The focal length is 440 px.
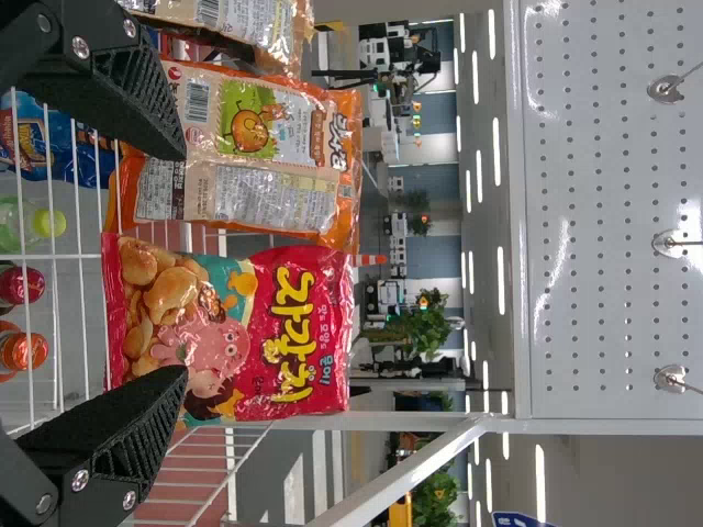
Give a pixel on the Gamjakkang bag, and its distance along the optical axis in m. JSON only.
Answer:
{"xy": [236, 154], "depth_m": 0.377}

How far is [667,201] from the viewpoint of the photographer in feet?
1.308

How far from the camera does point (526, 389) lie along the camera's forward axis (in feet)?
1.362

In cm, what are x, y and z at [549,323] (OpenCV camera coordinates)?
(18.6, 6.0, 41.5)

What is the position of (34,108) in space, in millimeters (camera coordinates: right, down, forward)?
(-301, -144, 401)

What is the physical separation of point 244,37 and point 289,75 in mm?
67

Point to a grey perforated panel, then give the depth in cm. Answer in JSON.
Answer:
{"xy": [604, 286], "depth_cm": 40.8}

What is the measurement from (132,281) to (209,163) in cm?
11.8

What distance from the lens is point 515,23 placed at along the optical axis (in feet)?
1.375

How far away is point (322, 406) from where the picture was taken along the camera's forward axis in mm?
425

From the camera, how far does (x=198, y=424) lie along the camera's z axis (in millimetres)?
381

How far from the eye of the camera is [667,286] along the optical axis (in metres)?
0.398

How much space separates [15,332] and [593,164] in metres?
0.594

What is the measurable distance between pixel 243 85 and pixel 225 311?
0.200 meters

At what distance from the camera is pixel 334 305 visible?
0.449m

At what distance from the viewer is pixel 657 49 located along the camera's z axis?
40.3 cm
